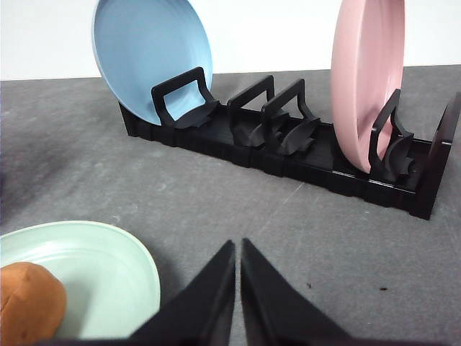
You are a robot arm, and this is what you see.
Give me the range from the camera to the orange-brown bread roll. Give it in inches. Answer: It's about 7.8 inches away.
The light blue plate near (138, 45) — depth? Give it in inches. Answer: 17.5 inches or so.
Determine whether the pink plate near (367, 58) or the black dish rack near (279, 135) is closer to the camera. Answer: The pink plate is closer to the camera.
